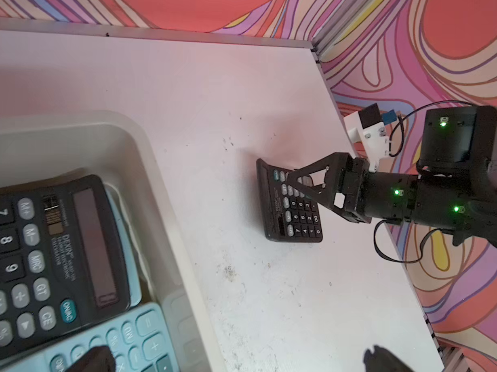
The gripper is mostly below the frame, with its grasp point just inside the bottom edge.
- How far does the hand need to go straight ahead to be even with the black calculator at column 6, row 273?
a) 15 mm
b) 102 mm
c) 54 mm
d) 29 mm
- b
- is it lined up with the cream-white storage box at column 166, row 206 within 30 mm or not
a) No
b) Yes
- a
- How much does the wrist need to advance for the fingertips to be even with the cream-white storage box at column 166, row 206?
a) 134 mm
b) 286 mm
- a
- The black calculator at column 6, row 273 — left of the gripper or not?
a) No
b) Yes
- b
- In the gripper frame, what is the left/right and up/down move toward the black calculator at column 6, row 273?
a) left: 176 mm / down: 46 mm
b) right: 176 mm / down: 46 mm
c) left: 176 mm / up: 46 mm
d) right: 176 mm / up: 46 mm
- a
